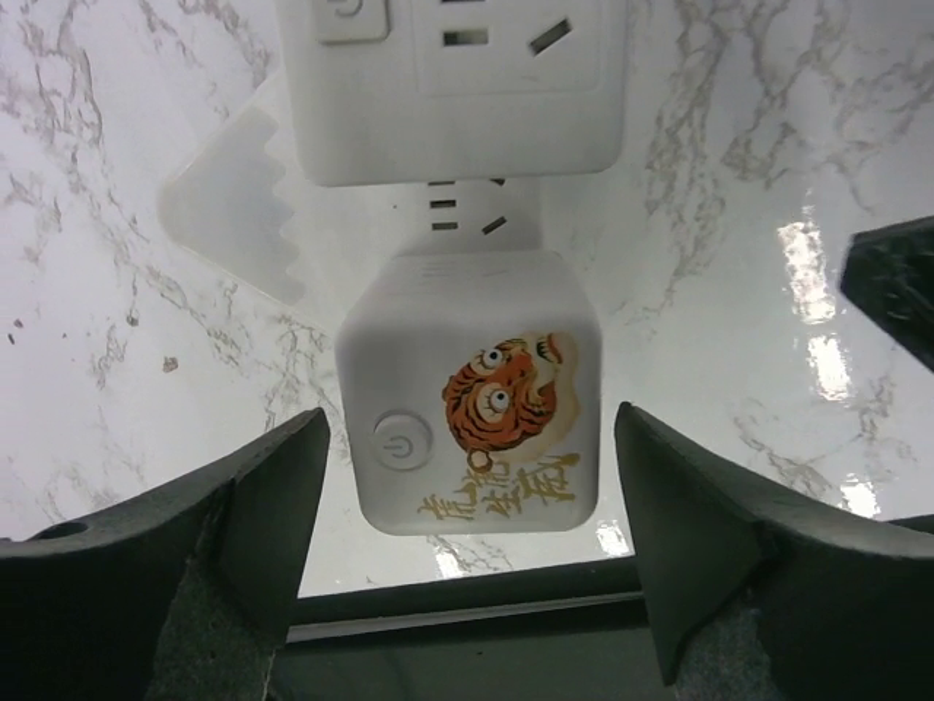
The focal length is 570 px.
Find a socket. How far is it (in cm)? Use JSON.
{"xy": [453, 88], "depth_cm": 9.7}
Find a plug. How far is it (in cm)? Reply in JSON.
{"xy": [438, 329], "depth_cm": 11.6}
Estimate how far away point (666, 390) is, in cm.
20.5
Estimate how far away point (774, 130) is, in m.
0.165
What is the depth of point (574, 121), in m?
0.099
